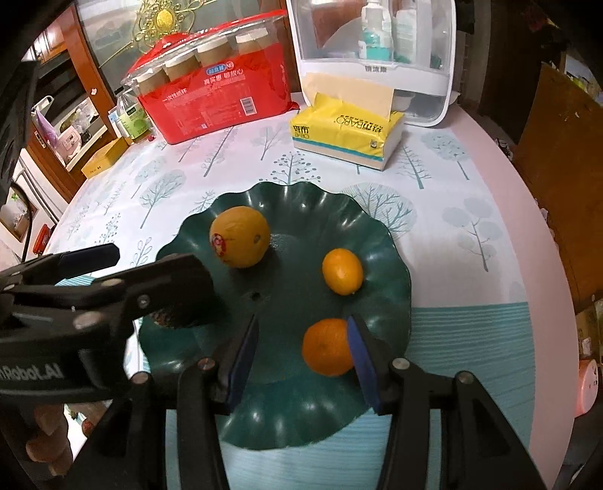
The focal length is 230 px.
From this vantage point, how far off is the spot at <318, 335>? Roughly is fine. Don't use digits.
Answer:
six inches
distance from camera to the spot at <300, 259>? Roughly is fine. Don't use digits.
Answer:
eight inches
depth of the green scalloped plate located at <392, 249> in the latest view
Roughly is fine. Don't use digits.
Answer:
seven inches
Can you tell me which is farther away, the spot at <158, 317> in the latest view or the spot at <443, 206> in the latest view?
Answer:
the spot at <443, 206> in the latest view
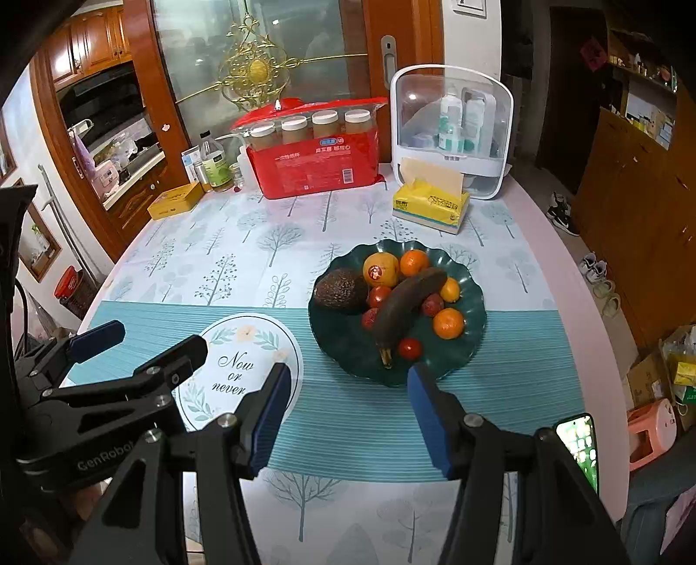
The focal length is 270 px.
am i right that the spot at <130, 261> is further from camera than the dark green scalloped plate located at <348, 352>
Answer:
yes
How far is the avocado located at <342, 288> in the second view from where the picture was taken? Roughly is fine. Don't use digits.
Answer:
thirteen inches
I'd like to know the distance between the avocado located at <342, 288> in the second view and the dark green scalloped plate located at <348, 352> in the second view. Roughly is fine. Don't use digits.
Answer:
three inches
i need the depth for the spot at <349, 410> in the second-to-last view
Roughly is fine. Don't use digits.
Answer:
five inches
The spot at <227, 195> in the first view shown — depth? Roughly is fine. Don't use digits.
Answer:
nine inches
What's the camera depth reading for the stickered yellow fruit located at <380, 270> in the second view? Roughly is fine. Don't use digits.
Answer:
fourteen inches
